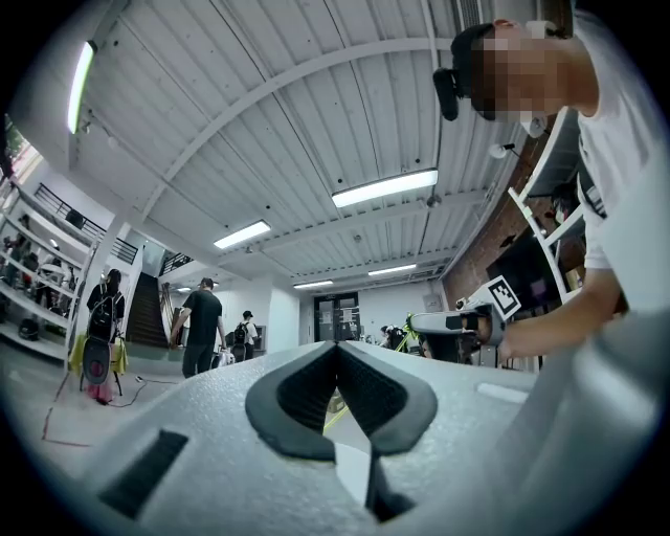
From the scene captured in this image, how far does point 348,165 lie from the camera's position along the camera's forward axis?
5.910 feet

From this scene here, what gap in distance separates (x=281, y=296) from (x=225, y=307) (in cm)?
197.8

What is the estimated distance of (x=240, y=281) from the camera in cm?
457.7

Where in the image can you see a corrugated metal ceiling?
[263,116]

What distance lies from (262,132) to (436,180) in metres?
2.012

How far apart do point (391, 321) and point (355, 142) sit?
469.3 cm

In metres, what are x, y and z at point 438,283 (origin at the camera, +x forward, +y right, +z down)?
(4.703, 3.389, 0.575)

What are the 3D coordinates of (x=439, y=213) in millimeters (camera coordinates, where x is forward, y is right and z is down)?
(2640, 1980, -1016)

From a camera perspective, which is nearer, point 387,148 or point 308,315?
point 387,148

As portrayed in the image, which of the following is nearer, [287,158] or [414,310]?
[287,158]

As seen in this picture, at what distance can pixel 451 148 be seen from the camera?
4.877 feet

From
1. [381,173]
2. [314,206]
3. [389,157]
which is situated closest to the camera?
[389,157]

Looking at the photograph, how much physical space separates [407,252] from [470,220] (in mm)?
1711

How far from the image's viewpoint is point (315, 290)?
507.3cm

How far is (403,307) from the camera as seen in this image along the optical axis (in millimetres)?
4703

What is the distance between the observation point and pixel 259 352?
3555 millimetres

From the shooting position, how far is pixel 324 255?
394.1cm

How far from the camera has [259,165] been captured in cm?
168.2
